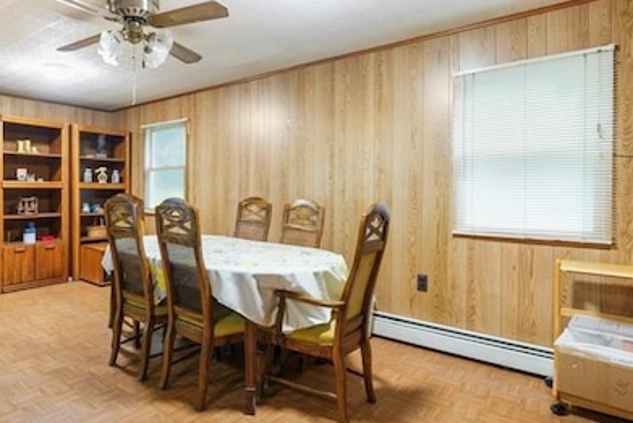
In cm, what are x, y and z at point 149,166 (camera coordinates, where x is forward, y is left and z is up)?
(531, 229, 62)

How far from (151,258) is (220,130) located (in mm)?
2329

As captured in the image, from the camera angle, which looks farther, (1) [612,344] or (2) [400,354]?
(2) [400,354]

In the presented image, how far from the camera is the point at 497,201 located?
3.15 meters

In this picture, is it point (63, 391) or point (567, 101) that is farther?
point (567, 101)

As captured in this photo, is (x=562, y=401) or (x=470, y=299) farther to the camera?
(x=470, y=299)

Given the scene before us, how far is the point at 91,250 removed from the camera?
15.5 ft

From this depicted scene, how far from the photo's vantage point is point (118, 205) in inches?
91.9

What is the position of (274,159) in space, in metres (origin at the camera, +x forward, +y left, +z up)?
(4.10, 0.46, 0.52)

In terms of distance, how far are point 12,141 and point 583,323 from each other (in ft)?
19.0

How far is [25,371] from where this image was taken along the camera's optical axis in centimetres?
238

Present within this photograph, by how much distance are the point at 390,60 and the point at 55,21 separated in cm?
253

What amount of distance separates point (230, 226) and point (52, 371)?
237 cm

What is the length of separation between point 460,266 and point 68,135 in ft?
15.1

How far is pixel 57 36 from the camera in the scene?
9.18 feet

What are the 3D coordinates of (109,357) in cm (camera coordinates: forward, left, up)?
(271, 146, -102)

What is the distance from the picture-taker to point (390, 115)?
137 inches

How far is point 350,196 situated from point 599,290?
1719mm

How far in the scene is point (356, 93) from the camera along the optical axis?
3.63 meters

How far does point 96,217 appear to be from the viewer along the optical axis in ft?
17.6

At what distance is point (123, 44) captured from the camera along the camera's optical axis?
2.32 meters
